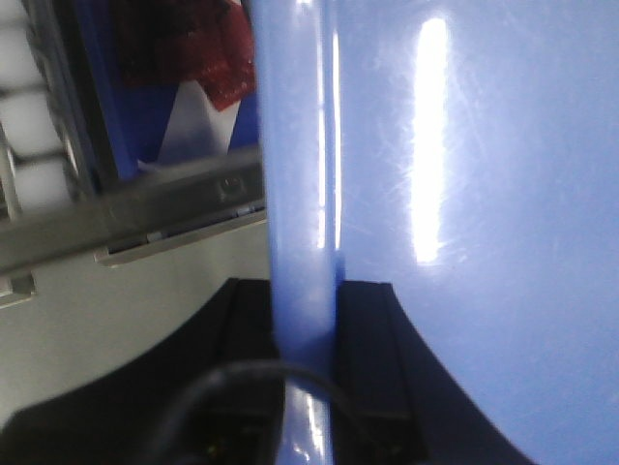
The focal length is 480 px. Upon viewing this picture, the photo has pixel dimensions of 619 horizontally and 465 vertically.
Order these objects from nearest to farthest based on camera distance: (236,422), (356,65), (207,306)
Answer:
1. (236,422)
2. (207,306)
3. (356,65)

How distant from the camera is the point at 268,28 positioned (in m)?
0.088

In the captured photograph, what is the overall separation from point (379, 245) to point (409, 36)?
6.2 cm

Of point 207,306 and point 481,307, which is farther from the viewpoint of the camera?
point 481,307

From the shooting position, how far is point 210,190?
0.273m

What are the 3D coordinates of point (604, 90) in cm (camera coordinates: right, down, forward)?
(9.2, -3.6, 14.5)

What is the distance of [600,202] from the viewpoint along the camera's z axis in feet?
0.511

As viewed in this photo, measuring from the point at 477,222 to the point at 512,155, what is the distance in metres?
0.023

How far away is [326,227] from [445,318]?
8.2cm

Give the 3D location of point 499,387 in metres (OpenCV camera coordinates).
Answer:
(0.070, 0.062, 0.168)

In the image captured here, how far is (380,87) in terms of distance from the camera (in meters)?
0.137

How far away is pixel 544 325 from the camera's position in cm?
16.3

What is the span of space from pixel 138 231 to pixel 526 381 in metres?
0.192

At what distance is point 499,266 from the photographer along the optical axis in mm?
156

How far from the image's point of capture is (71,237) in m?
0.242

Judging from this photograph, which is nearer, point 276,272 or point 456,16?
point 276,272

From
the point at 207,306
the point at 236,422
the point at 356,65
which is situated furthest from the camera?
the point at 356,65

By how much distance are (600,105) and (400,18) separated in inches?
2.71

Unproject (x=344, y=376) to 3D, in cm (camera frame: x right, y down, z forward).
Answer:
(0.8, 2.7, 7.8)

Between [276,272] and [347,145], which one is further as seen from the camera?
[347,145]

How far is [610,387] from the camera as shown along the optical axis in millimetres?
176

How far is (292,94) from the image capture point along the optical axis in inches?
3.60

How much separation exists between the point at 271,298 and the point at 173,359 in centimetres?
2.5
